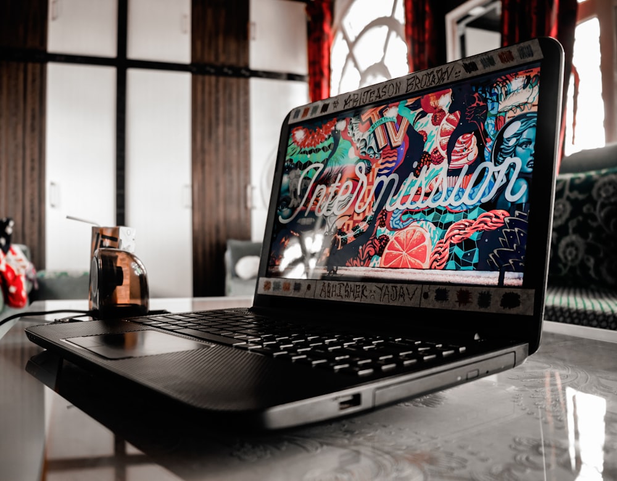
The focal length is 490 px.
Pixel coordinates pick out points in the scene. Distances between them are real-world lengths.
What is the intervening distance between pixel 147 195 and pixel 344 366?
12.9 feet

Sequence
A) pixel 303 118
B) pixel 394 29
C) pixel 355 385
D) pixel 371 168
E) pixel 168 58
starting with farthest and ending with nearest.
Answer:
1. pixel 168 58
2. pixel 394 29
3. pixel 303 118
4. pixel 371 168
5. pixel 355 385

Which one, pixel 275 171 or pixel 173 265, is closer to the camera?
pixel 275 171

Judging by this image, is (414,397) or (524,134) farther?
(524,134)

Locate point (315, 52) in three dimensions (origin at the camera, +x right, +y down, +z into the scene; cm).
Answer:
(6, -161, 419)

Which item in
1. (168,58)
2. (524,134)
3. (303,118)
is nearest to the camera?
(524,134)

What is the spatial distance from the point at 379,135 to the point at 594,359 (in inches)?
12.5

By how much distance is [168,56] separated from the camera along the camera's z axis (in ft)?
13.1

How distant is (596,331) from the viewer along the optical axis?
23.6 inches

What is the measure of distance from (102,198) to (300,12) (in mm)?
2371

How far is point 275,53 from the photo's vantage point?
428cm

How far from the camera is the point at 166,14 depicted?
13.1 ft

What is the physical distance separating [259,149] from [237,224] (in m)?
0.67

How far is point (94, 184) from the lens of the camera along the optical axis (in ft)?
12.6

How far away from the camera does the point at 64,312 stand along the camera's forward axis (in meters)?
0.84

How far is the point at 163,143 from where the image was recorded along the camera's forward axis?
157 inches

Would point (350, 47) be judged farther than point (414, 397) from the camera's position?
Yes

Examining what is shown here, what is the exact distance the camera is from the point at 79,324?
519mm

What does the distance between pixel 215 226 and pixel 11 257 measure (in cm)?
160

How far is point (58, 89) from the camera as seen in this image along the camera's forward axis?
3.76 m

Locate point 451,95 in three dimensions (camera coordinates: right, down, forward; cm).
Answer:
(15, -15, 50)

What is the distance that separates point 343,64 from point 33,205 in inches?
105

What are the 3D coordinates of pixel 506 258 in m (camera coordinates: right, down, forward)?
(0.17, 0.02, 0.42)
